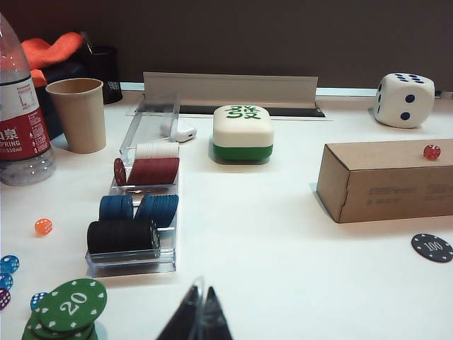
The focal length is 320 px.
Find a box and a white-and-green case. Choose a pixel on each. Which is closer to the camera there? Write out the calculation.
Box: at (386, 180), depth: about 33.5 cm
White-and-green case: at (243, 132), depth: about 43.5 cm
Comparison: 33.5 < 43.5
Answer: box
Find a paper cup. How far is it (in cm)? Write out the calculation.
Position in the image: (77, 113)
Opposite edges: (74, 78), (77, 153)
Apparent size = sqrt((77 - 74)^2 + (153 - 78)^2) = 75 px
True size: about 11.0 cm
Distance = focal length * true size / apparent size = 320 * 11.0 / 75 = 46.9 cm
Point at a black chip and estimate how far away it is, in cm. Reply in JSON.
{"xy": [432, 247], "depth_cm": 32.3}
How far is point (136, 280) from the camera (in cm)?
28.3
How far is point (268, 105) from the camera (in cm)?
68.6
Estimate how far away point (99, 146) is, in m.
0.487
